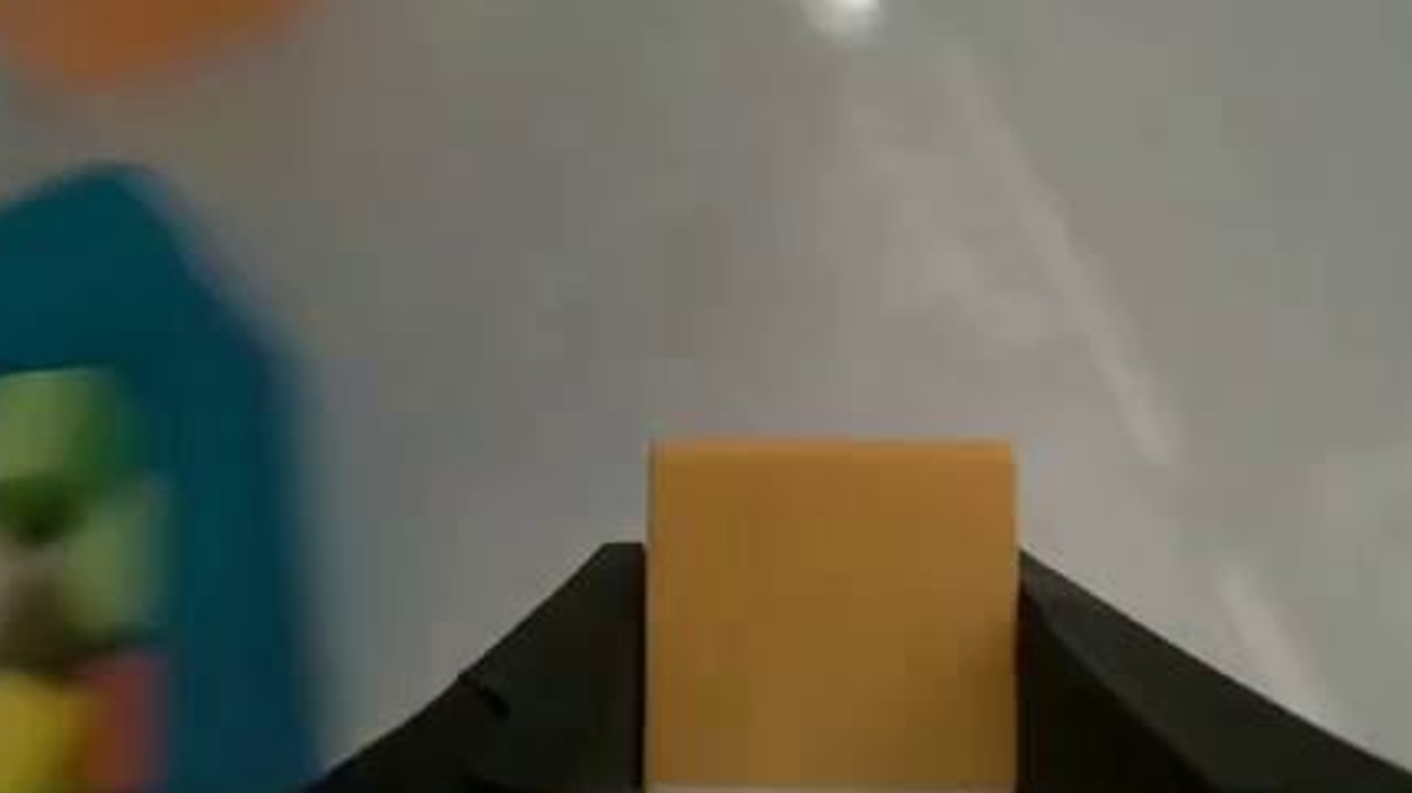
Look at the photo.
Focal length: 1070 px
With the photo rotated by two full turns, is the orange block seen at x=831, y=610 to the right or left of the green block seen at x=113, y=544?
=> right
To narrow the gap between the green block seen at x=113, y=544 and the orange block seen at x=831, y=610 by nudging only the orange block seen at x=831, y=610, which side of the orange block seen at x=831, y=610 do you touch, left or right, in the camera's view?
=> right
